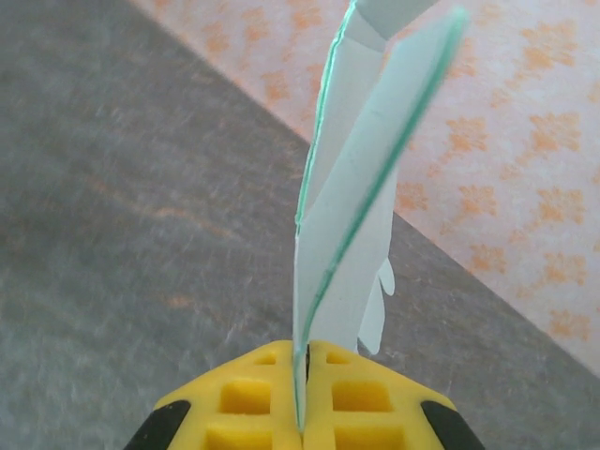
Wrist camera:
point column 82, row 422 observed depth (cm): 28.1
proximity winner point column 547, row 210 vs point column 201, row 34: point column 547, row 210
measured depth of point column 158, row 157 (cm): 46.9
